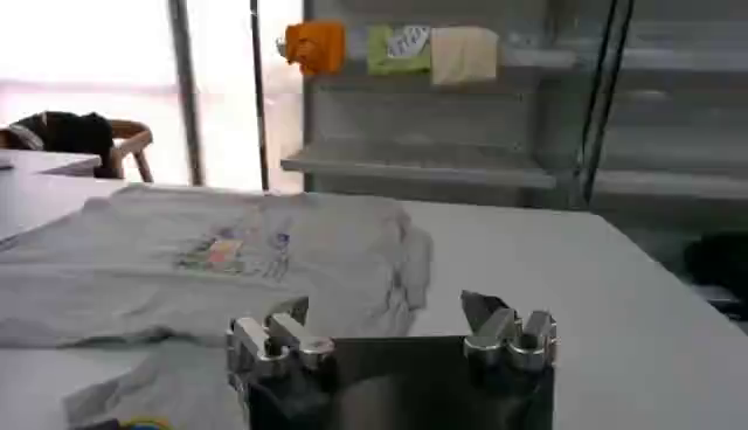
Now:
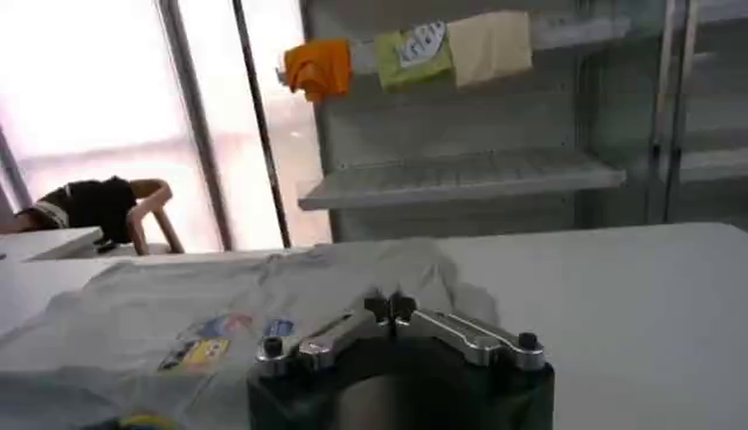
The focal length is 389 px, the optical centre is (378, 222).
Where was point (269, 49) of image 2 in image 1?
[266, 17]
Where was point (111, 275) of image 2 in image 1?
[129, 192]
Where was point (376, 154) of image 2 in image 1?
[354, 132]
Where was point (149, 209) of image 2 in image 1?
[129, 149]
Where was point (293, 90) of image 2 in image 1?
[290, 62]
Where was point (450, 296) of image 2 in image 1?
[402, 234]
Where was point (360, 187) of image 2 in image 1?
[337, 158]
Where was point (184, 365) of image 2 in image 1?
[212, 251]
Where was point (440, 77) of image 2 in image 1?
[419, 73]
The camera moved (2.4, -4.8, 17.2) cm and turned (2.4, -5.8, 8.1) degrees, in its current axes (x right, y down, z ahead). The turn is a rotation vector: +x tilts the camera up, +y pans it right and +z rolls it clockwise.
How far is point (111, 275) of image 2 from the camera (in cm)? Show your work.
Match in image 1: (129, 192)
Lens distortion: small
Without the rotation = (129, 192) rotated by (-2.4, 5.8, -8.1) degrees = (181, 240)
Shift in x = 181 - 111 = 70 px
Pixels from centre = 181 - 378 = -197 px
Depth = (focal length * move right - pixels from centre * move ahead) / shift = (389 * 2.4 - (-197) * 17.2) / 70 = (933.6 - (-3388.4)) / 70 = 4322 / 70 = 61.7 cm
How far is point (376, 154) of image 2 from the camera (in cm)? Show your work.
Match in image 1: (354, 132)
Lens distortion: small
Without the rotation = (354, 132) rotated by (-2.4, 5.8, -8.1) degrees = (382, 151)
Shift in x = 382 - 376 = 6 px, too small to triangulate
Estimated depth ≈ 146.6 cm
